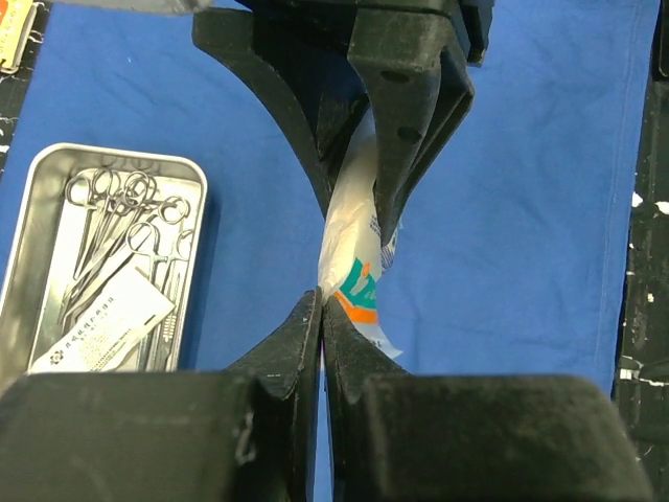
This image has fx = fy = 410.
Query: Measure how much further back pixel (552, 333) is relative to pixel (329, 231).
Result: ~20.7 cm.
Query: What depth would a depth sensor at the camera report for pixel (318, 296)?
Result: ~14.2 cm.
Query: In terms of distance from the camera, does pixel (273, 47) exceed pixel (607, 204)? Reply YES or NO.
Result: NO.
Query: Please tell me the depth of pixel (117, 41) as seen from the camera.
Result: ~41.1 cm.
